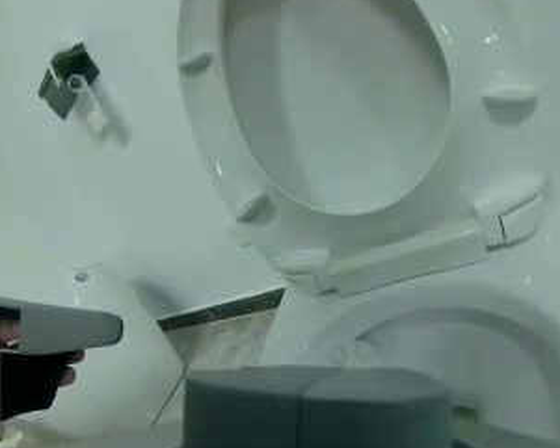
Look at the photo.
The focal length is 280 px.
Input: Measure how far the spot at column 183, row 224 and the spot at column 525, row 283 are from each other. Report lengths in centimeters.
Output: 96.1 cm
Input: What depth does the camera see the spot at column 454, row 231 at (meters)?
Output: 0.238 m
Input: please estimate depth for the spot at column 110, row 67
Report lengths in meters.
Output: 0.715 m
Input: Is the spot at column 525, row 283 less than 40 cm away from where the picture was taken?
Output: yes
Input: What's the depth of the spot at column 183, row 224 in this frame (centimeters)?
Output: 97.2 cm
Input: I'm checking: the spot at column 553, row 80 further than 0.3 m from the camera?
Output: yes
